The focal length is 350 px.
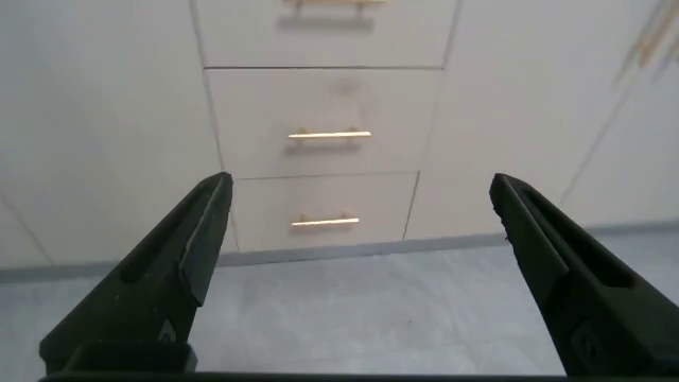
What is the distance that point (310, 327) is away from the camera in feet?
2.625

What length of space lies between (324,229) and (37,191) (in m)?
0.592

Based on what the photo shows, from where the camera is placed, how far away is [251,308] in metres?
0.821

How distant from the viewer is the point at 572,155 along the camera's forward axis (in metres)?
0.861

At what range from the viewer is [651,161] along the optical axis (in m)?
0.922

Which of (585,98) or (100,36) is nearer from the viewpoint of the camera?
(100,36)

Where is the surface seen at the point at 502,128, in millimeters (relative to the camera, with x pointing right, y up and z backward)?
(364, 138, -767)

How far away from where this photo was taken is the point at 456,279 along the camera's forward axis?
3.018 feet

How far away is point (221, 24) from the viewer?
53.4 centimetres

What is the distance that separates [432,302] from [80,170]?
2.680ft

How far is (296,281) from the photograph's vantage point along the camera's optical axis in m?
0.881

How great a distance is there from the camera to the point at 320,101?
645 millimetres

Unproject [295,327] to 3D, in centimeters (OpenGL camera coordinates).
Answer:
(-9.6, -31.2, -79.6)

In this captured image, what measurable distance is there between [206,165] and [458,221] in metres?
0.660

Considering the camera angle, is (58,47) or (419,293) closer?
(58,47)

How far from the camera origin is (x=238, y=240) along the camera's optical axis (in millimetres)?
848

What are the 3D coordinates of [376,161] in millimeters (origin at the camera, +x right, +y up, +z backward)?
(84, 64, -762)

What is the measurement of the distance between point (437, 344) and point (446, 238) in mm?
307

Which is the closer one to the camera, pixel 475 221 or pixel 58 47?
pixel 58 47

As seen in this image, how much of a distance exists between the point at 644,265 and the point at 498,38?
919mm

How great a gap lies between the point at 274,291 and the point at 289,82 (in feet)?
1.664
